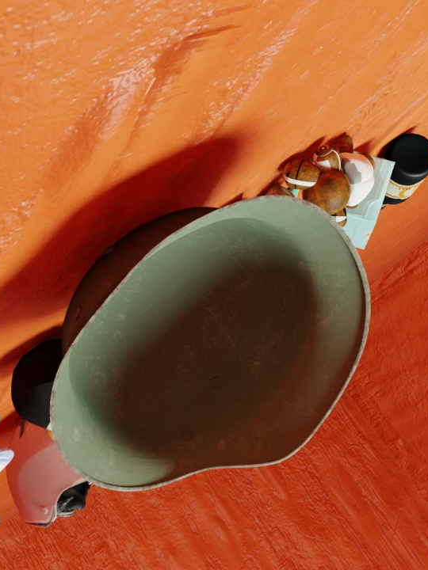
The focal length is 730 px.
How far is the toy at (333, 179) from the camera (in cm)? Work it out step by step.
Edges: (349, 135), (296, 197)
Actual size ~ 8.1 cm
Apparent size = sqrt((349 - 296)**2 + (197 - 135)**2) = 82 px
Depth = focal length * actual size / apparent size = 730 * 8.1 / 82 = 72.1 cm
